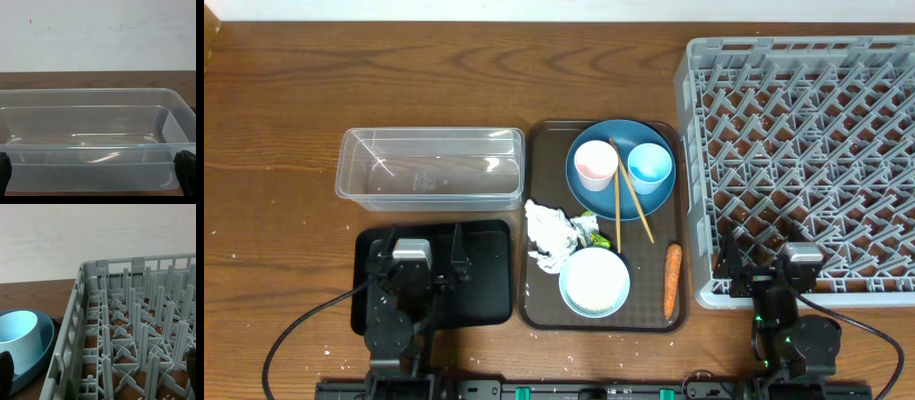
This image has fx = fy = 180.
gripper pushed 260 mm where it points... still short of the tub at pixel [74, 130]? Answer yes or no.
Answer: No.
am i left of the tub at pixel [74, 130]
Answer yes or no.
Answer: No.
